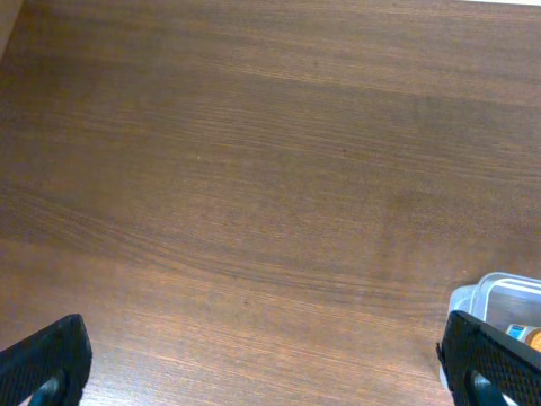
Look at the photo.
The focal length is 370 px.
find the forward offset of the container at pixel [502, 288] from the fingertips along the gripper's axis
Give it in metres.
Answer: 0.185 m from the fingertips.
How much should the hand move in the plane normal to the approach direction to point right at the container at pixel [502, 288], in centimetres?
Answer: Shift 20.6 cm to the right and 13.6 cm down.
